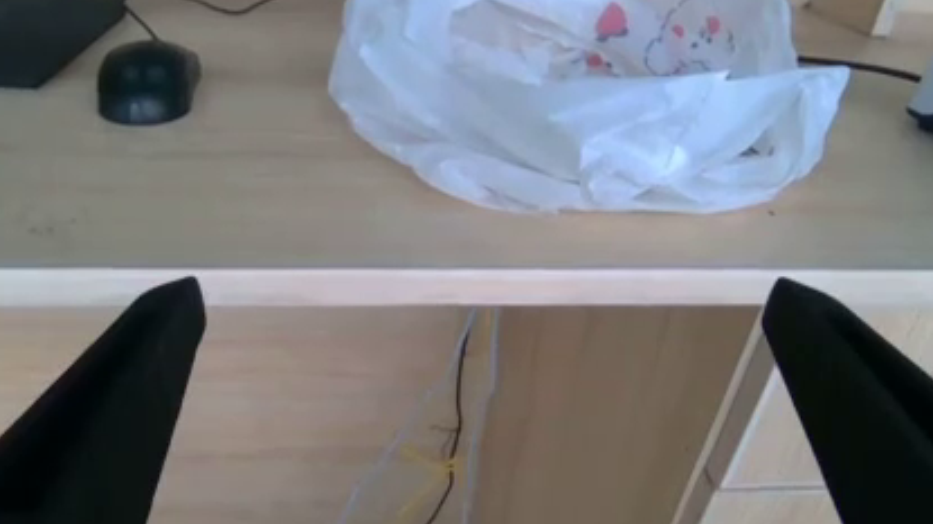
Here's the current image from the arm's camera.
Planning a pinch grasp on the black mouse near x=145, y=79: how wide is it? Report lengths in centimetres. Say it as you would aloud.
five centimetres

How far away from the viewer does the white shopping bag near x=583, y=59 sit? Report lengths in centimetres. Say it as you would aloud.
fifty-three centimetres

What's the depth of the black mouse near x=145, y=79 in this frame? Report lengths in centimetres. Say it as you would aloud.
forty-one centimetres

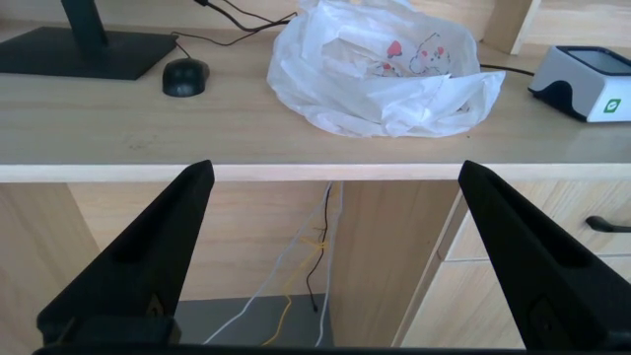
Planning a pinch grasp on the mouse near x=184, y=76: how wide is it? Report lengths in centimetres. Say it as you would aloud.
five centimetres

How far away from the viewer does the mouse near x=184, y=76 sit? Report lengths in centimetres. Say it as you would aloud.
forty centimetres

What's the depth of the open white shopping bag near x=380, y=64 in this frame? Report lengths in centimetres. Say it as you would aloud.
fifty-two centimetres

